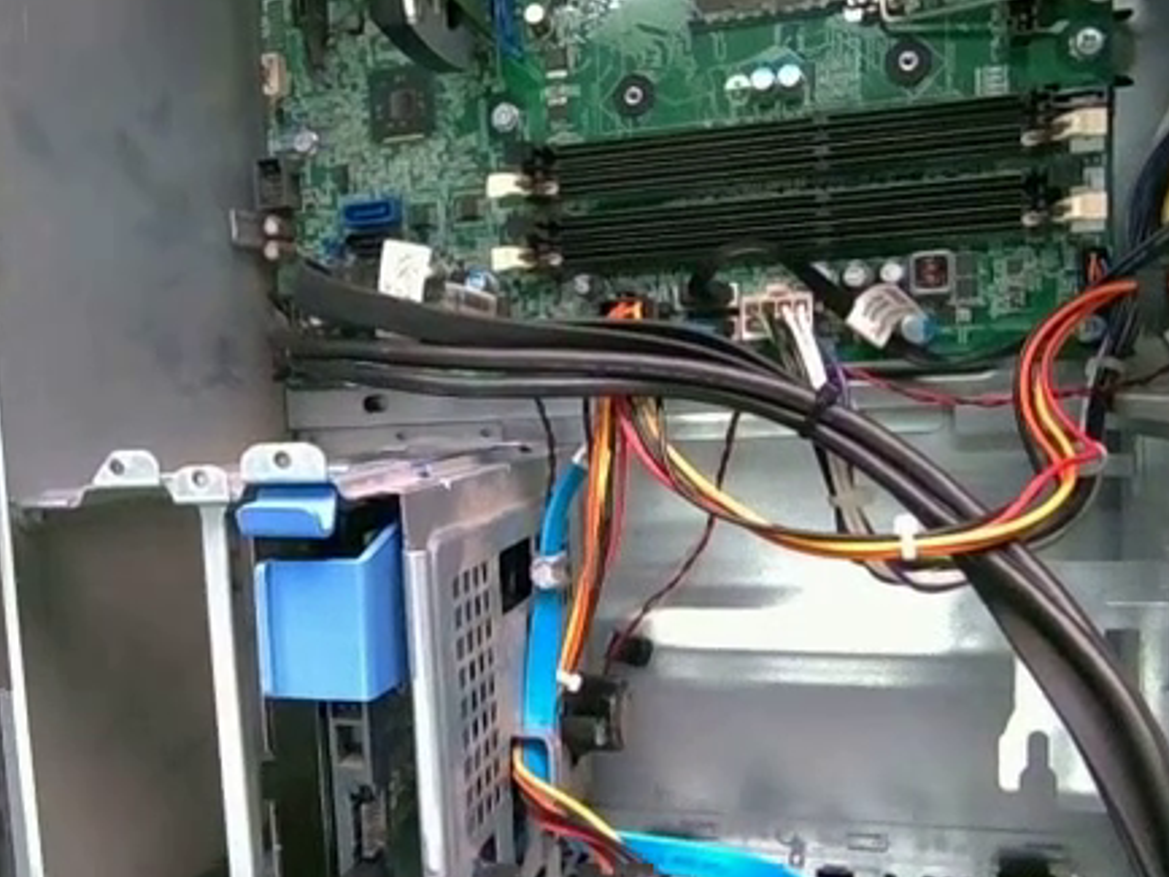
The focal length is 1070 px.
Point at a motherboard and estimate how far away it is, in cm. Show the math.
Location: (703, 71)
Edges: (265, 91), (1108, 91)
Span in the image = 1108 - 265 = 843 px
True span ≈ 24.0 cm
Depth = focal length × true span / span in the image = 1070 × 24.0 / 843 = 30.5 cm
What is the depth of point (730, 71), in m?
0.300
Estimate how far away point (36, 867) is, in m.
0.209
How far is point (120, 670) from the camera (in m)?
0.273
